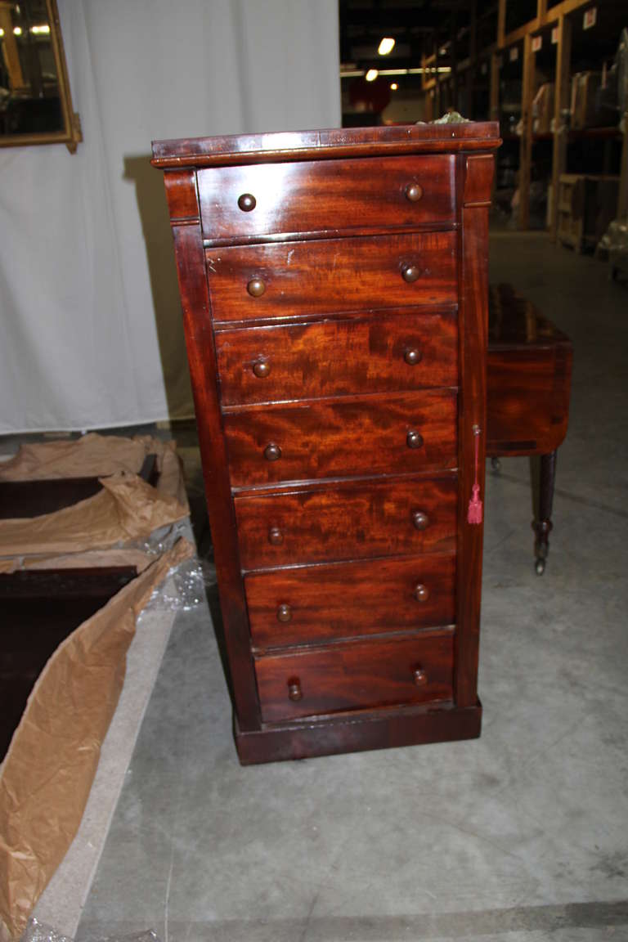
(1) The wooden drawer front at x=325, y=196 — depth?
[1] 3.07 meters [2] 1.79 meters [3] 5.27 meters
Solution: 2
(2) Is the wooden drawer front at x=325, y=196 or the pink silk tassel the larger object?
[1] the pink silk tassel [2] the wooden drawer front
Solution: 2
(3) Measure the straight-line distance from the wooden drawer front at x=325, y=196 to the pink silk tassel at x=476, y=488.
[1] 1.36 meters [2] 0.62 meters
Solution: 2
